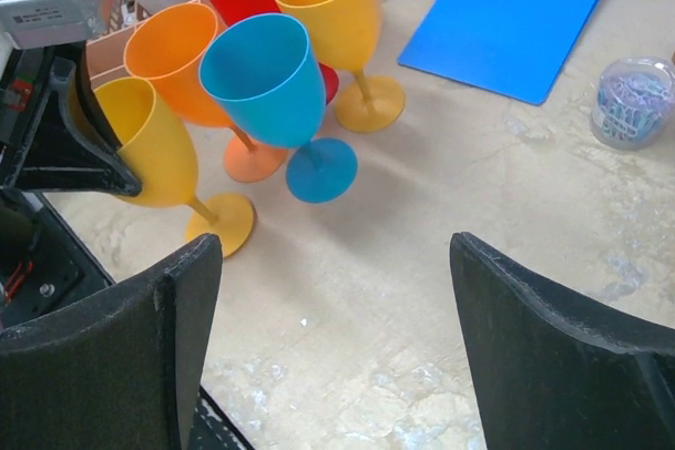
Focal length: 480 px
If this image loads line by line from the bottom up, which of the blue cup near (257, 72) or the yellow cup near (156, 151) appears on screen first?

the yellow cup

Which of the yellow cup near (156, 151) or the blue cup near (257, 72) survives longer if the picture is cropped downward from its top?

the yellow cup

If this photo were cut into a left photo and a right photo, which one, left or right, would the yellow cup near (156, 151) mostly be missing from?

right

